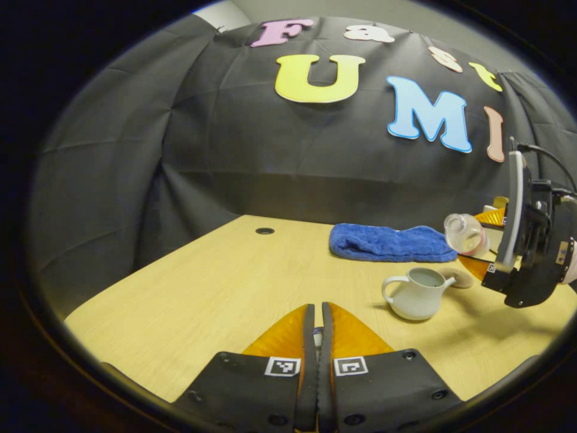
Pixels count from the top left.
Q: Tell me the distance from the viewpoint to point column 281, row 259. Answer in centimeters.
A: 42.2
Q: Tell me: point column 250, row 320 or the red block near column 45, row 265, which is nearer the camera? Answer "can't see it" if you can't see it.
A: can't see it
Q: Point to a wooden table. Answer "can't see it" if you can't see it.
A: column 220, row 270
